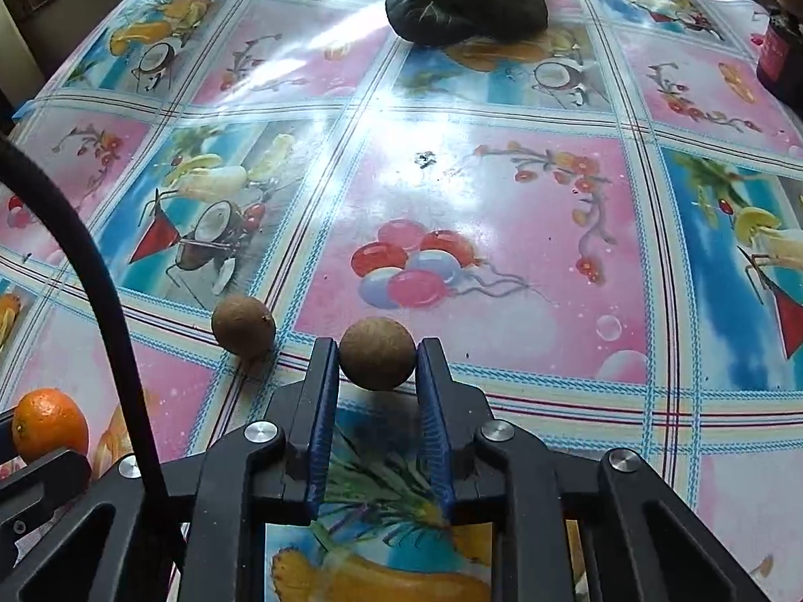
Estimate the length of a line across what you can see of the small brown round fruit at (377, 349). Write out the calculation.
Actual size ≈ 2.2 cm
Endpoints: (377, 317), (377, 391)
Apparent size = 391 − 317 = 74 px
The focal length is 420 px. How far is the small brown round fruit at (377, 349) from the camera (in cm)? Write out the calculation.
Distance from the camera = focal length × actual size ÷ apparent size = 420 × 2.2 ÷ 74 = 12.5 cm
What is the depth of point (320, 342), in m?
0.117
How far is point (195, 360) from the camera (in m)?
0.149
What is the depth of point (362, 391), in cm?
13.2
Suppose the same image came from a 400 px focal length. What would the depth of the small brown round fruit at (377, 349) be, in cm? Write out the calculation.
Distance from the camera = focal length × actual size ÷ apparent size = 400 × 2.2 ÷ 74 = 11.9 cm
